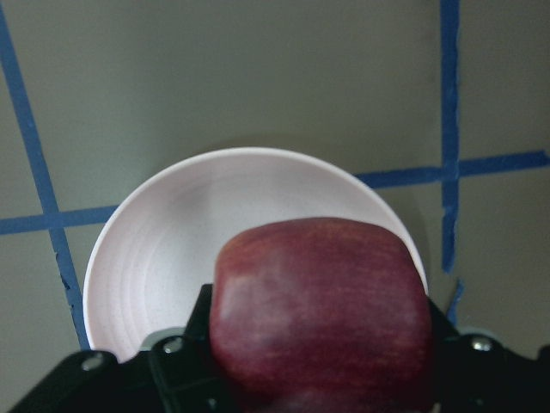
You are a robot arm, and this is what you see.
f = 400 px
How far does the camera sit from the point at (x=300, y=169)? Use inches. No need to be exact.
The depth is 8 in.
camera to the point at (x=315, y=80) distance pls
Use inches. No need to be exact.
It's about 9 in away.
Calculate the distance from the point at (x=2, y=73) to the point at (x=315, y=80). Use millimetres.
~175 mm
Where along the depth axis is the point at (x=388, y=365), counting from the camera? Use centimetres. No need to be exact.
It's 11 cm away.
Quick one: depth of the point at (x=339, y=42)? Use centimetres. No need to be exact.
Around 22 cm.
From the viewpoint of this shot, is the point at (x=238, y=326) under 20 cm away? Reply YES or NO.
YES
